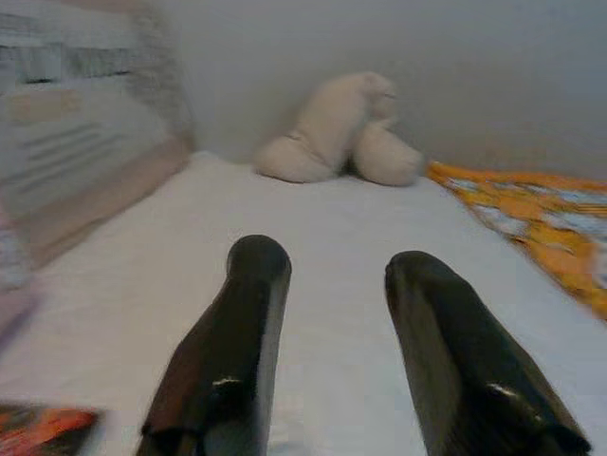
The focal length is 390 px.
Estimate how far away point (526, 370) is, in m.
0.064
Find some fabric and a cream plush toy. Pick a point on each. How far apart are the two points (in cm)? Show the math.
Fabric: at (553, 216), depth ≈ 91.5 cm
Cream plush toy: at (344, 123), depth ≈ 102.8 cm
Offset in the image plane ≈ 54.7 cm
Depth offset = 102.8 - 91.5 = 11.3 cm
Total distance = √(offset in the image plane² + depth offset²) = √(54.7² + 11.3²) = 55.9 cm
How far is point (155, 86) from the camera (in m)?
0.973
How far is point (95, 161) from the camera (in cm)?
75.0
